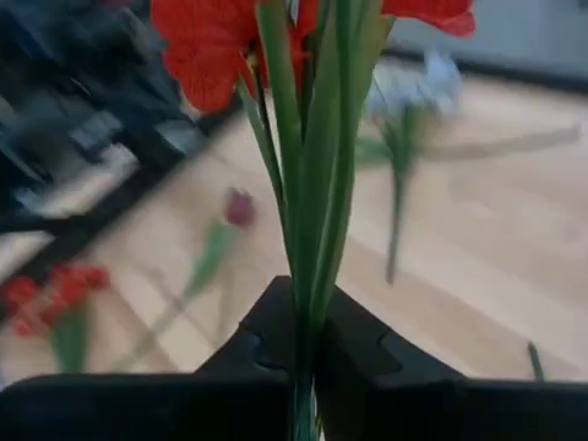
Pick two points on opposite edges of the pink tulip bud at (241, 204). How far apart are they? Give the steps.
Actual span ~ 4.6 cm
Endpoints: (238, 225), (243, 191)
Span in the image = sqrt((243 - 238)**2 + (225 - 191)**2) = 34 px
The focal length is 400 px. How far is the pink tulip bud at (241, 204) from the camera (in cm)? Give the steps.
Distance from the camera = focal length * actual span / span in the image = 400 * 4.6 / 34 = 54.1 cm
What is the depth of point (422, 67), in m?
0.59
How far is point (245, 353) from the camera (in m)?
0.06
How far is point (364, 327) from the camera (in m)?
0.07
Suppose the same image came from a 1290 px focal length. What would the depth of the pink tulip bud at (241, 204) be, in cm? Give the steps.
Distance from the camera = focal length * actual span / span in the image = 1290 * 4.6 / 34 = 174.5 cm
